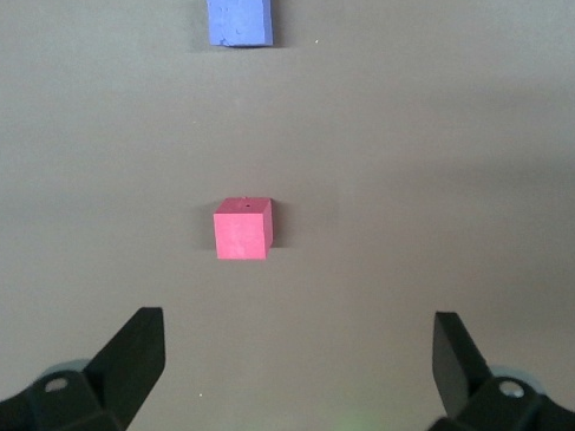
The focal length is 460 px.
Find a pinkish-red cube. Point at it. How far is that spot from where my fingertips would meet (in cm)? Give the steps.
Where the fingertips would meet: pixel (299, 337), depth ~ 16.4 cm
Pinkish-red cube: pixel (242, 217), depth ~ 54.1 cm
Ahead = object depth - fingertip depth = 54.1 - 16.4 = 37.7 cm
Right of the fingertips ~ -9.1 cm
Down from the fingertips ~ 0.1 cm
Straight-line distance = sqrt(ahead**2 + right**2 + down**2) = sqrt(37.7**2 + (-9.1)**2 + 0.1**2) = 38.8 cm
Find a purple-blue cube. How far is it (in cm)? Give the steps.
Location: (239, 11)
Edge pixels: (209, 18), (270, 16)
Size in pixels = sqrt((270 - 209)**2 + (18 - 16)**2) = 61 px
Actual size ~ 6.6 cm
Depth = focal length * actual size / size in pixels = 460 * 6.6 / 61 = 49.8 cm
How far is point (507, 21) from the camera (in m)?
0.54
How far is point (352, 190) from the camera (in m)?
0.59
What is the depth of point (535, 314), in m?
0.62
